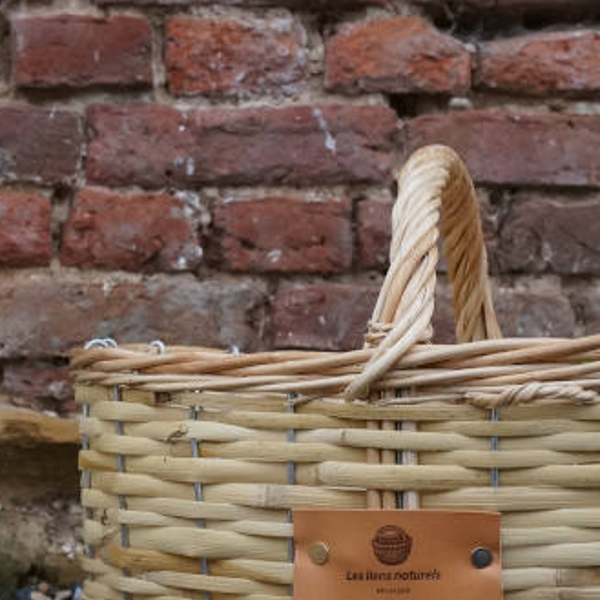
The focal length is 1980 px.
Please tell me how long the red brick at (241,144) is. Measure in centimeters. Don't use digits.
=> Twenty-one centimetres.
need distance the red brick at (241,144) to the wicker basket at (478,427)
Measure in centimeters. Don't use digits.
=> Forty-three centimetres.
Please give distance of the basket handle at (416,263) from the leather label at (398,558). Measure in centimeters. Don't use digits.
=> Fifteen centimetres.
